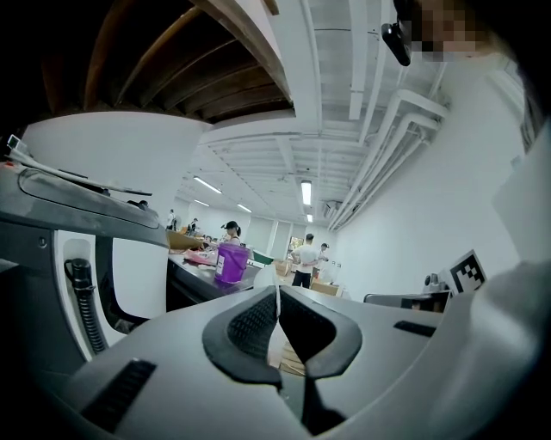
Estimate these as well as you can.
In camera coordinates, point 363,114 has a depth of 35.5 inches.
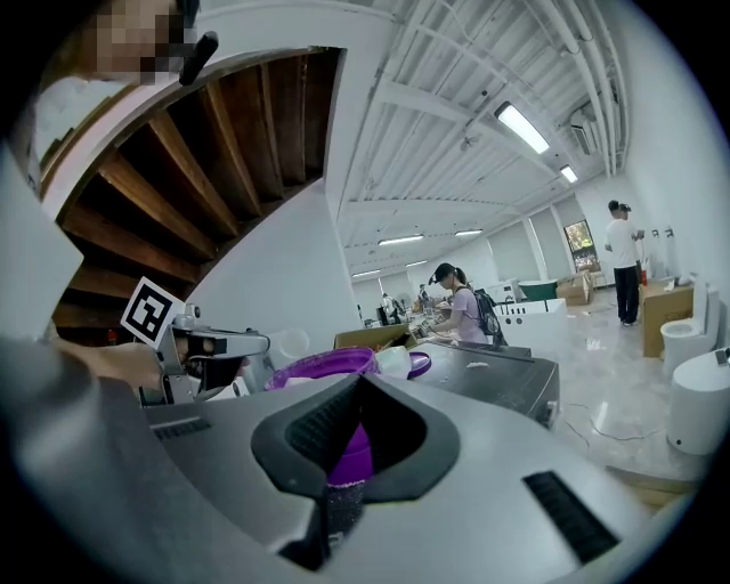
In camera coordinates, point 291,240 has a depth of 61.0 inches.
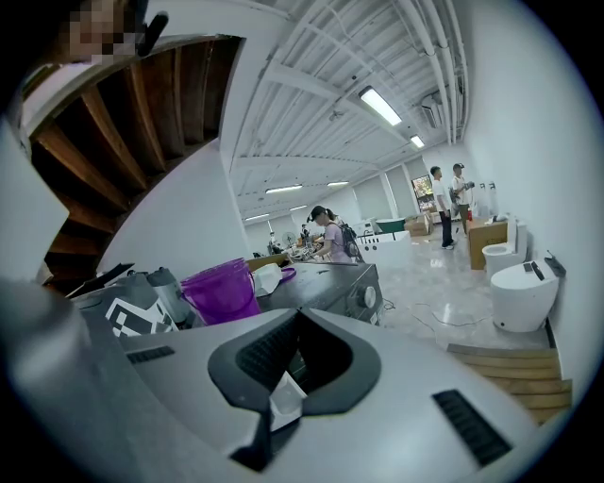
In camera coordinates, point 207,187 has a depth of 56.9 inches.
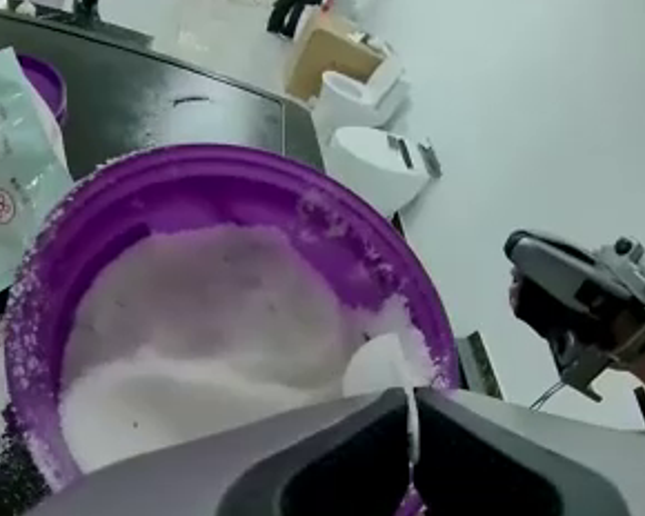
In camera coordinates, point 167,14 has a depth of 100.8 inches.
